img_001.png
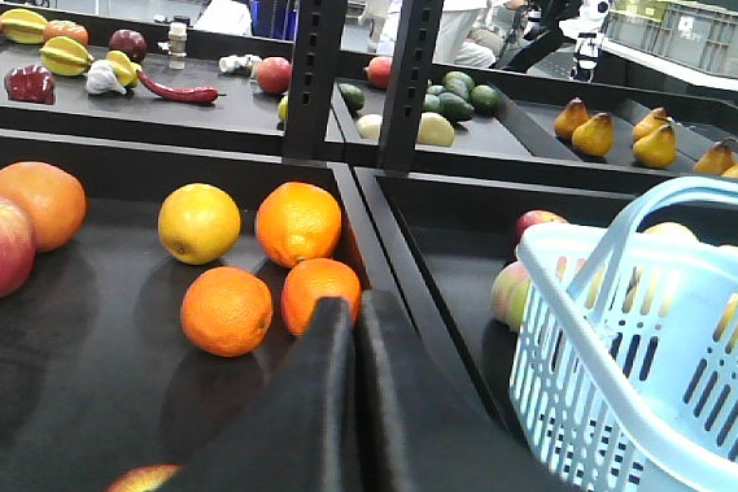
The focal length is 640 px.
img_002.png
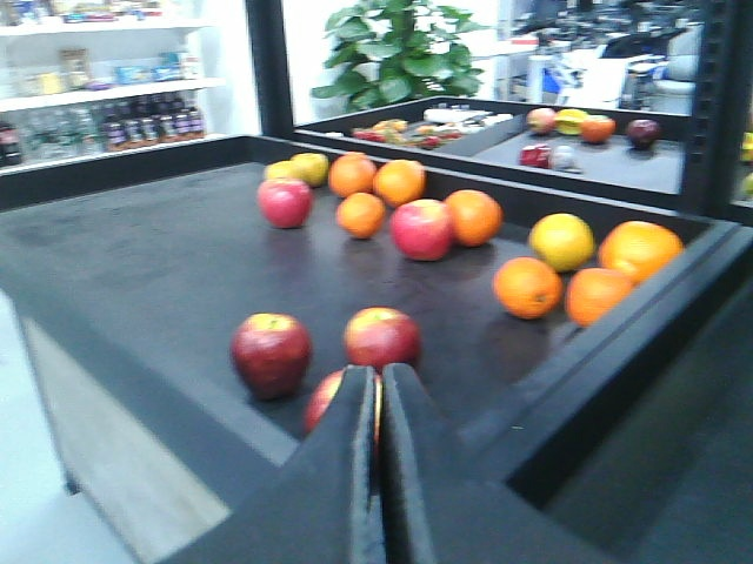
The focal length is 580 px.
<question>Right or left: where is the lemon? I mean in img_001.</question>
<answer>left</answer>
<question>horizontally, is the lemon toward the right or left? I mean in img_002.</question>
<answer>right</answer>
